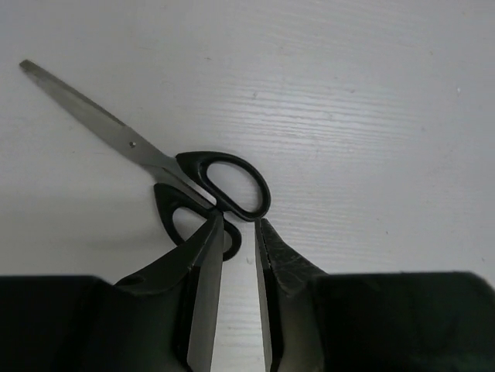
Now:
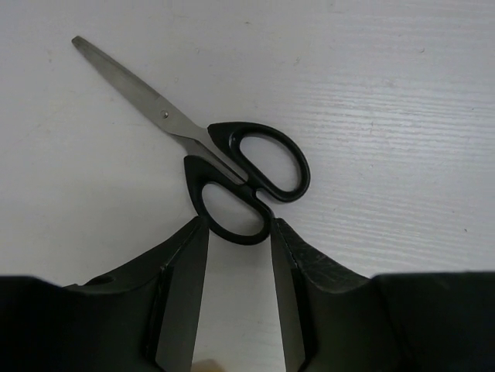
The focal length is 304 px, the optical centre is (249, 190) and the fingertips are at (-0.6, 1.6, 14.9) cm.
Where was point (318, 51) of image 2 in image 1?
[272, 88]
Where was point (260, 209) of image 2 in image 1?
[229, 229]
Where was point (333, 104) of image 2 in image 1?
[285, 134]
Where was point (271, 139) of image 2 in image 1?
[235, 166]
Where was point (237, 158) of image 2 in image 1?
[205, 184]
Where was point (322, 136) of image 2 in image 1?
[277, 161]
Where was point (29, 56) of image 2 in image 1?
out of view
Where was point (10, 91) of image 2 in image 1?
out of view
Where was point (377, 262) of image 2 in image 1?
[325, 264]
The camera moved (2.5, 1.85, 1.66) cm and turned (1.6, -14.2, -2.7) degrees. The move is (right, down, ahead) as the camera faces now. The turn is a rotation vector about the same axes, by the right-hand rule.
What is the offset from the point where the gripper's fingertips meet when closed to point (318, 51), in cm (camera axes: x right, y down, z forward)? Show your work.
Same point in image 1: (272, 88)
Lens distortion: small
Without the rotation = (272, 88) rotated by (-1.6, 14.2, 2.7) degrees = (355, 95)
Parallax in y = 95 - 51 = 44 px
Pixels from centre = 95 - 190 = -95 px
Depth = (focal length * move down - pixels from centre * move ahead) / parallax = (304 * 1.85 - (-95) * 1.66) / 44 = (562.4 - (-157.7)) / 44 = 720.1 / 44 = 16.4 cm
Right of the camera = (x - centre x) * depth / focal length = (318 - 249) * 16.4 / 304 = 3.7 cm
Down from the camera = (y - centre y) * depth / focal length = (51 - 190) * 16.4 / 304 = -7.5 cm
Offset = (right, down, depth) - fingertips = (3.7, -7.5, 16.4) - (-0.6, 1.6, 14.9) = (4.3, -9.1, 1.5) cm
Between the fingers? no
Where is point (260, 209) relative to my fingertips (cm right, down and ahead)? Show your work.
Same point in image 1: (229, 229)
Lens distortion: small
Without the rotation = (229, 229) rotated by (-1.6, 14.2, 2.7) degrees = (303, 239)
Parallax in x = 303 - 260 = 43 px
Pixels from centre = 303 - 249 = 54 px
Depth = (focal length * move right - pixels from centre * move ahead) / parallax = (304 * 2.5 - 54 * 1.66) / 43 = (760 - 89.64) / 43 = 670.36 / 43 = 15.6 cm
Right of the camera = (x - centre x) * depth / focal length = (260 - 249) * 15.6 / 304 = 0.6 cm
Down from the camera = (y - centre y) * depth / focal length = (209 - 190) * 15.6 / 304 = 1.0 cm
Offset = (right, down, depth) - fingertips = (0.6, 1.0, 15.6) - (-0.6, 1.6, 14.9) = (1.2, -0.6, 0.7) cm
Between the fingers? maybe
